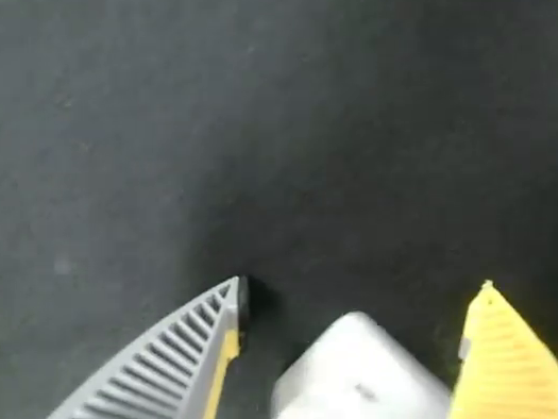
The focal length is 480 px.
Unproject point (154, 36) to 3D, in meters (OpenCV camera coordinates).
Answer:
(-0.027, -0.038, 0.106)

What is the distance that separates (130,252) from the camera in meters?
0.12

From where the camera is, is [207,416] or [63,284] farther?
[63,284]

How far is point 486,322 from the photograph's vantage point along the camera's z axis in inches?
4.07

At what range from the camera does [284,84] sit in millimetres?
110

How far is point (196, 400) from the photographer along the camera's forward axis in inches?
3.60

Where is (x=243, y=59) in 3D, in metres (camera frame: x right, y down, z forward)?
(-0.008, -0.033, 0.108)

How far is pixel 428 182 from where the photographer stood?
0.12 meters

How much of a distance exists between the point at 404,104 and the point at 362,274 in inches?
1.63

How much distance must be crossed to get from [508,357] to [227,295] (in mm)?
60

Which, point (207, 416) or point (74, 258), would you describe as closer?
point (207, 416)

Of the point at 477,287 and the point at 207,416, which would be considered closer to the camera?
the point at 207,416

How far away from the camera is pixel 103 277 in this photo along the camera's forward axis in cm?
11.8

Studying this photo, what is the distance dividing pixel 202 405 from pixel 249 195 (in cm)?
4.8

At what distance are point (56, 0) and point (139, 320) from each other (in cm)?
7.6

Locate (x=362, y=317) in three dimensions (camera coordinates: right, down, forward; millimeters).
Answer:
(21, 27, 120)

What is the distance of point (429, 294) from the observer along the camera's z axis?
120 mm

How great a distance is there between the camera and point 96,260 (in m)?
0.12

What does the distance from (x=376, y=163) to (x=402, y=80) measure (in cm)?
1.9

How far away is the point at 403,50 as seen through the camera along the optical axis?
10.9 centimetres

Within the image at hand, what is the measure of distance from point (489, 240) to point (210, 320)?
6.9 cm
